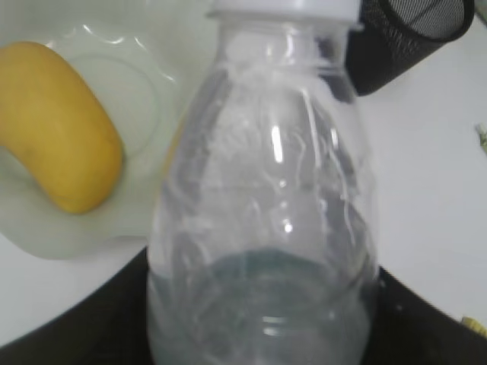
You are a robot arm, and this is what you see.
Question: For alignment with the mango, is a left correction of the hand required? True or false?
Answer: True

Question: Camera frame question: should the TCP go up or down to point at the mango? Use a full sentence.
Answer: In the camera picture, the jaws need to travel toward the mango by going up.

Question: Along the tool's pointing axis, how far past the tip is the mango, in millimetres? Use a full sentence.
Answer: The gripper's remaining advance to be level with the mango is 126 mm.

